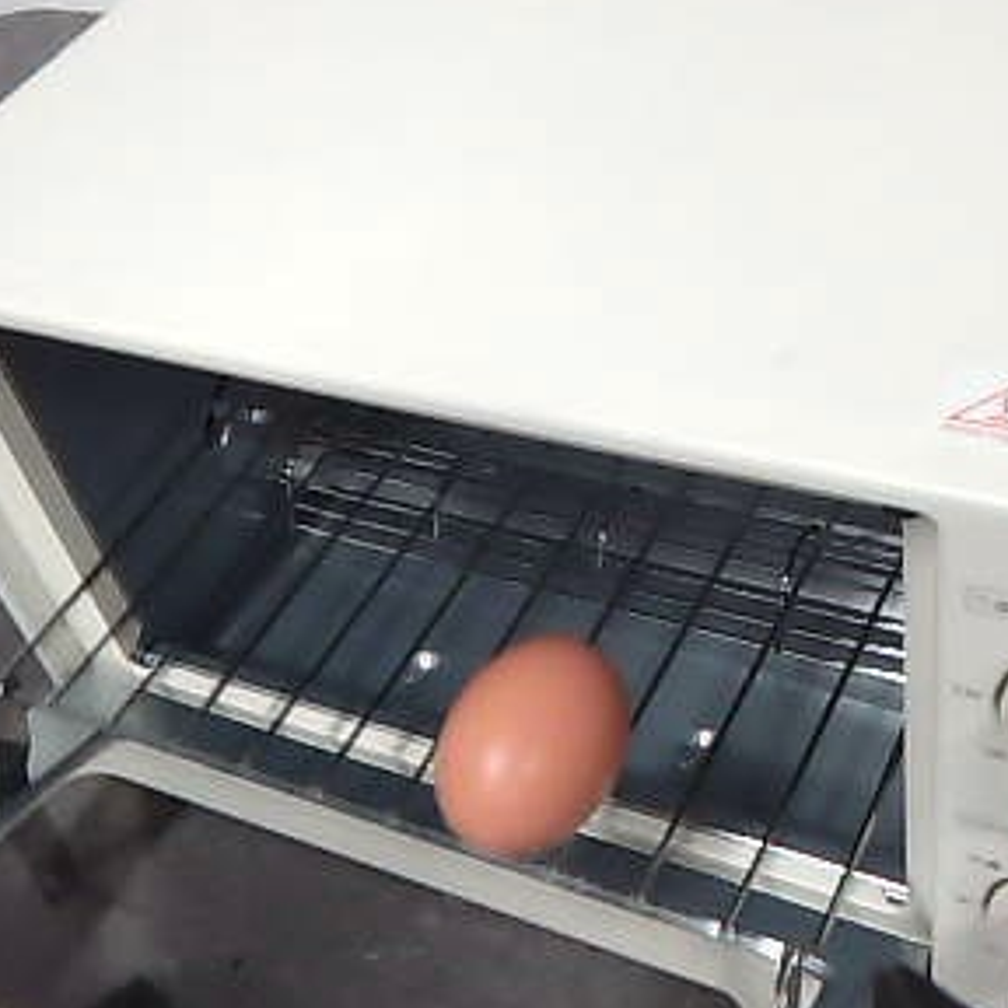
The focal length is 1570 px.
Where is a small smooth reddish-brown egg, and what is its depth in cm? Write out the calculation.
Pixel: (533, 740)
Edges: (456, 834), (605, 658)
Size in the image = √((605 - 456)² + (834 - 658)²) = 231 px
True size ≈ 5.8 cm
Distance from the camera = focal length · true size / size in the image = 1570 · 5.8 / 231 = 39.4 cm
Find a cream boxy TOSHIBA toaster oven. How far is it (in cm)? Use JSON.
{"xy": [866, 334], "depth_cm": 31.0}
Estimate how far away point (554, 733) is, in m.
0.38
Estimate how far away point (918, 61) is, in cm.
37.3
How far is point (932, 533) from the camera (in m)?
0.29
